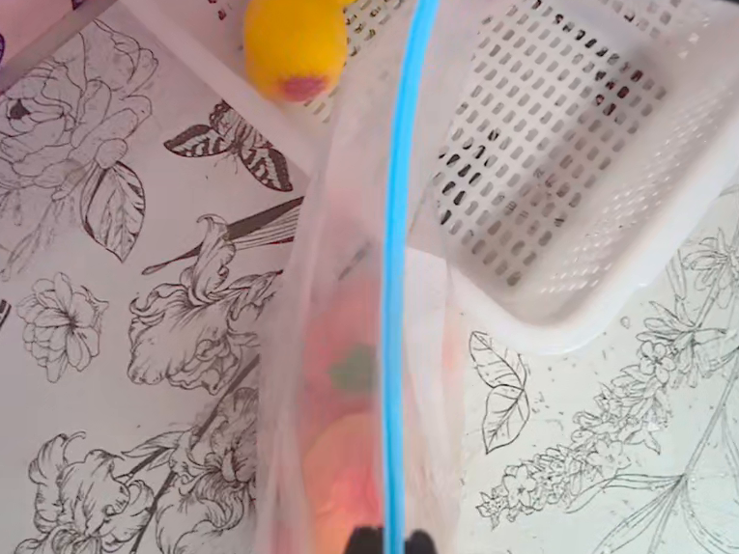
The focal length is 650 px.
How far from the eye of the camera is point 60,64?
0.478 m

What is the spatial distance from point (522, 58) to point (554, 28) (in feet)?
0.110

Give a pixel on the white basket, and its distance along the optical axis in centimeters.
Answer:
(561, 315), 31.4 centimeters

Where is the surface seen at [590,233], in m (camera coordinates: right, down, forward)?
(0.137, -0.027, 0.397)

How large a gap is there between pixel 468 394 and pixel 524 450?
44mm

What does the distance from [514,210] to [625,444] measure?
14.6cm

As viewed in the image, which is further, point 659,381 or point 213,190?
point 213,190

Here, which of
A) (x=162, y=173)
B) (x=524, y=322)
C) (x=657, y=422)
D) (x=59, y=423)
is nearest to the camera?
(x=524, y=322)

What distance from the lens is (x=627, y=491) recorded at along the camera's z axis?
15.03 inches

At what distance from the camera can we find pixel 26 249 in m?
0.449

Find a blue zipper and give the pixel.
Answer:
(402,194)

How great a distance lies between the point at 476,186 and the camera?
42.4 centimetres

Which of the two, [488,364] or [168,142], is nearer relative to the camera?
[488,364]

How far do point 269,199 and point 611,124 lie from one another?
0.776ft

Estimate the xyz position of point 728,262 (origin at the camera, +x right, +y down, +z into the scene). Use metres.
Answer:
(0.226, -0.010, 0.401)

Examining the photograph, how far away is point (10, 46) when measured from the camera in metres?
0.496

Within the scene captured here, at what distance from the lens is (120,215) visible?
1.470 ft

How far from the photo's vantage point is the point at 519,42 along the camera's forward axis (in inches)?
17.56

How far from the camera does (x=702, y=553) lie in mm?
371
